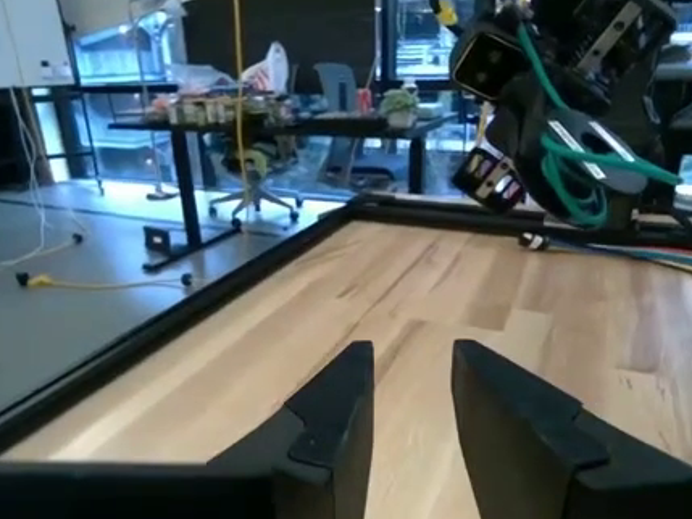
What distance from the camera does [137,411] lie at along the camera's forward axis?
0.383 meters

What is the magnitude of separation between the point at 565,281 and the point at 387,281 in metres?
0.198

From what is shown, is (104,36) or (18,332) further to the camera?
(104,36)

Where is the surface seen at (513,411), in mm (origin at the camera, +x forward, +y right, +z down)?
(70, 23, 21)

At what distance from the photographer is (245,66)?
146.05 inches

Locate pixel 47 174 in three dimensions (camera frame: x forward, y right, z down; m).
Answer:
(4.679, -2.657, -0.753)

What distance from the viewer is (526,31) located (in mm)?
379

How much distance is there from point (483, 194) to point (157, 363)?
309 millimetres

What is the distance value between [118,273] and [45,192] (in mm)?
2309

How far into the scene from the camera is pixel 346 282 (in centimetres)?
59.3

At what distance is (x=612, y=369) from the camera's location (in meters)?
0.412

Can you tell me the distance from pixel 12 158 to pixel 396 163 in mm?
3429

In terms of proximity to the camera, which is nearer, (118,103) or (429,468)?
(429,468)

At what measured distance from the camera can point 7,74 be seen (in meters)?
3.908

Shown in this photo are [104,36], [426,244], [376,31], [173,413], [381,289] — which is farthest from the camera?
[104,36]

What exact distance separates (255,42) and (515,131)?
3.643 m

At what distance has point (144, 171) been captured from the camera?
15.230ft

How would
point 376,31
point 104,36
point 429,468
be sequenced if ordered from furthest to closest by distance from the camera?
point 104,36 > point 376,31 > point 429,468

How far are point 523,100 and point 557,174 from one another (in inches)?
3.30

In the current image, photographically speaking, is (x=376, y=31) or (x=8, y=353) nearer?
(x=8, y=353)

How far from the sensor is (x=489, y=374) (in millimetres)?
84

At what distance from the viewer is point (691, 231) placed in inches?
25.35

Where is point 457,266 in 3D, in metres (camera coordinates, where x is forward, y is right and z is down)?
(0.624, 0.134, 0.009)
